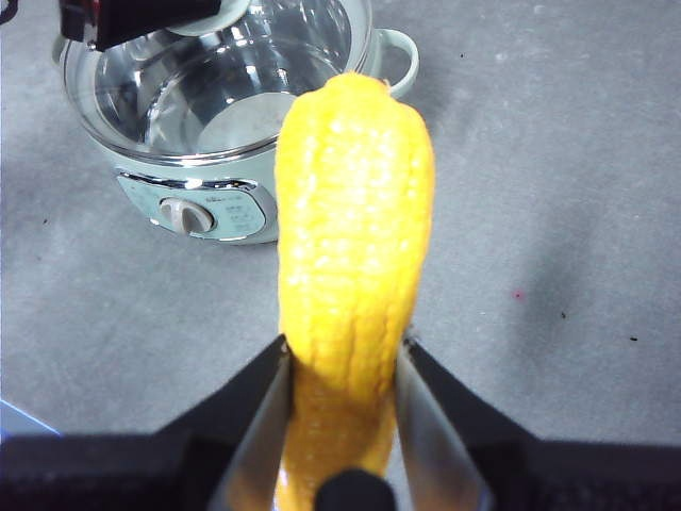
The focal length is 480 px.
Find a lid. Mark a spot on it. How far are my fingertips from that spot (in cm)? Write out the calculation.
Where the fingertips would meet: pixel (348, 346), depth ≈ 13.4 cm
Lid: pixel (168, 96), depth ≈ 45.6 cm
Forward = object depth − fingertip depth = 45.6 − 13.4 = 32.2 cm
Right of the fingertips ≈ -17.0 cm
Down from the fingertips ≈ -17.5 cm
Straight-line distance = √(forward² + right² + down²) = √(32.2² + (-17.0)² + (-17.5)²) = 40.4 cm
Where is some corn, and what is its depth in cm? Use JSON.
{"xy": [355, 165], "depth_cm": 10.6}
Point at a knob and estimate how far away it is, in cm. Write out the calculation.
Position in the image: (187, 217)
Edge pixels: (160, 209), (212, 226)
Size in pixels = √((212 − 160)² + (226 − 209)²) = 55 px
Real size ≈ 4.0 cm
Distance from the camera = focal length × real size ÷ size in pixels = 480 × 4.0 ÷ 55 = 34.9 cm
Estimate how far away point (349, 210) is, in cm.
10.6
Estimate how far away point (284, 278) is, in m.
0.114
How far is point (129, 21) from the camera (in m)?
0.284
